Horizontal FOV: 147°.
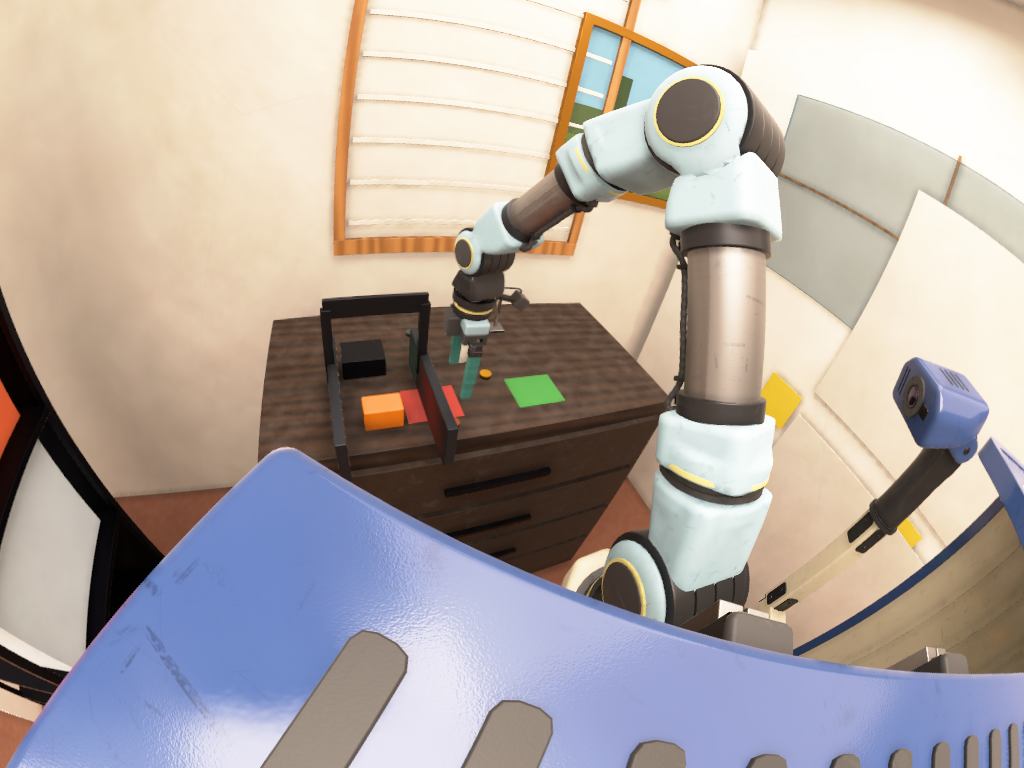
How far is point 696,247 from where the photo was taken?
0.259 m

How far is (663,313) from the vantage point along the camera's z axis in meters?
1.700

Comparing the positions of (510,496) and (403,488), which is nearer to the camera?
(403,488)

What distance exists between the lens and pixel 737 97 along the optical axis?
0.196 meters

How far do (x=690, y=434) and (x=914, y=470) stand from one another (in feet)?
0.973

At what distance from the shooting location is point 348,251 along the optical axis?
43.06 inches

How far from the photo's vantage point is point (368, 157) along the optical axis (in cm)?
94.6

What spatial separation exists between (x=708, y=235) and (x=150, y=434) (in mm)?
1864

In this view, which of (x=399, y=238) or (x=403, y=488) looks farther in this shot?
(x=399, y=238)

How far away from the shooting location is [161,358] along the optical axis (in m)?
1.005

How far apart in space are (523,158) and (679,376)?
1.085 m

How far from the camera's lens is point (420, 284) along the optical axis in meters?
1.288

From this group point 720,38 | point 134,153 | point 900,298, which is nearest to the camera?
point 134,153

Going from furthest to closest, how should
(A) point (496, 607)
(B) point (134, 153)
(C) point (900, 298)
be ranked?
(C) point (900, 298) > (B) point (134, 153) > (A) point (496, 607)

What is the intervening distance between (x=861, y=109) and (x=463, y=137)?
127.9 cm

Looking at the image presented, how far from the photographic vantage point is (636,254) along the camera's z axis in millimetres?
1562

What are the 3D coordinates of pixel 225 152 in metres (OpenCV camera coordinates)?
(-0.770, -0.622, 0.750)

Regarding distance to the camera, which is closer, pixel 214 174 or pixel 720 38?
pixel 214 174

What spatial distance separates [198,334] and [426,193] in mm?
885

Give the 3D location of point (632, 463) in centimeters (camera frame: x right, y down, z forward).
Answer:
(37.4, 24.7, 118.5)

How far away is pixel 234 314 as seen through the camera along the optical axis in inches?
41.66

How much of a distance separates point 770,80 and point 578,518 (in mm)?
1740

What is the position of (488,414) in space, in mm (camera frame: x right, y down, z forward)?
(-50, 65, 853)
